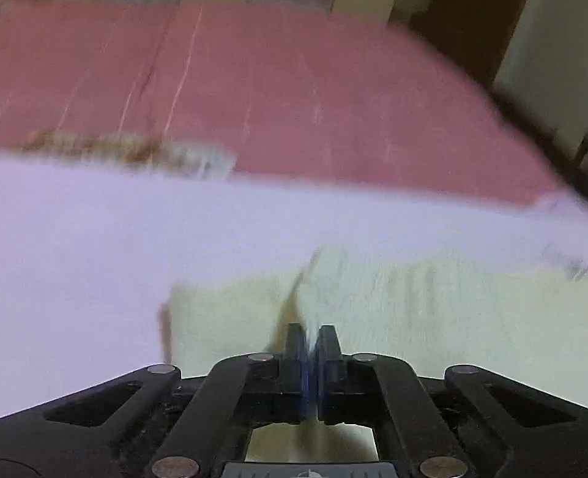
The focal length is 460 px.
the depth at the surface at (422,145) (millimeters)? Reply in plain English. Relative to the camera, the surface at (422,145) sits at a depth of 922 millimeters.
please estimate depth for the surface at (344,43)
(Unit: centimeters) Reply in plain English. The camera sees the surface at (344,43) at a depth of 134.8 centimeters.
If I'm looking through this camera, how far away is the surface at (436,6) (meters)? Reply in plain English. Seen from the camera, the surface at (436,6) lies at a depth of 2.485 meters.
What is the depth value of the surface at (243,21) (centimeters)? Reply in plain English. The surface at (243,21) lies at roughly 130.4 centimeters from the camera.
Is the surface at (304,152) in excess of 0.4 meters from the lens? Yes.
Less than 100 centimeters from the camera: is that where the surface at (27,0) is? No.
